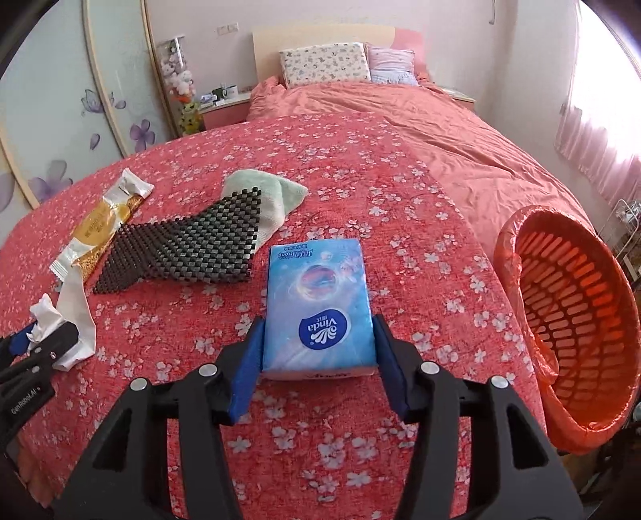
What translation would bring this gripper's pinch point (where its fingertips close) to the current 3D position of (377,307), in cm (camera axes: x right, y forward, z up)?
(3.0, 0.2, 1.2)

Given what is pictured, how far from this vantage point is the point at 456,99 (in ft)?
5.10

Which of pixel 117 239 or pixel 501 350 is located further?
pixel 117 239

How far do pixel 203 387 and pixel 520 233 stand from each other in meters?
0.27

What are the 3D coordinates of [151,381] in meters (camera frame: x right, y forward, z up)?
(-0.095, 0.103, -0.068)

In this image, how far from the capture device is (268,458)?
8.3 cm

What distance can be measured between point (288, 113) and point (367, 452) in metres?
1.29

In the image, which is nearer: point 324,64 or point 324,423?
point 324,423

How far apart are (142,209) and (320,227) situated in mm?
191

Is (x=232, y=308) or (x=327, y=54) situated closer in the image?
(x=232, y=308)

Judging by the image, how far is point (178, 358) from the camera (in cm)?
11.4

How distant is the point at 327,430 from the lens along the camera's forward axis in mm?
92

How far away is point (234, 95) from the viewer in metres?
1.52

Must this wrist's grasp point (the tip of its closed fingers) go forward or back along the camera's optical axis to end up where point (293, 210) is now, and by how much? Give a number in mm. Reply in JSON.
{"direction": "forward", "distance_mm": 53}

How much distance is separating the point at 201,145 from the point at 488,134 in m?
1.35

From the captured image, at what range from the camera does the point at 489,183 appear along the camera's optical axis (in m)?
0.61

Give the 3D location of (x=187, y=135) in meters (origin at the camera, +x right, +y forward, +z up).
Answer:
(-1.127, 1.687, 1.079)

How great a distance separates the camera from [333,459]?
0.08 meters

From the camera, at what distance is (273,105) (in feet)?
3.67

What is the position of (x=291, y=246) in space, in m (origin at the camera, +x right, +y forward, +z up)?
(-0.014, 0.123, 0.008)

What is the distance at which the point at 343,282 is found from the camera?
0.358ft

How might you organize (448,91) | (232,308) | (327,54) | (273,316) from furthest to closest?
(448,91), (327,54), (232,308), (273,316)

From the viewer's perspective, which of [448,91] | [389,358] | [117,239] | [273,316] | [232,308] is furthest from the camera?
[448,91]

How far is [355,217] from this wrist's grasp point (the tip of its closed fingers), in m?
0.09

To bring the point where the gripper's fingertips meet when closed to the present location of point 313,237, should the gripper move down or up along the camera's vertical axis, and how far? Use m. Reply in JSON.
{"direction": "up", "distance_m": 0.053}

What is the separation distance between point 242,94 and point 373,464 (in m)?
2.13

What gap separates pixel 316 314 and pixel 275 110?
1.26 meters
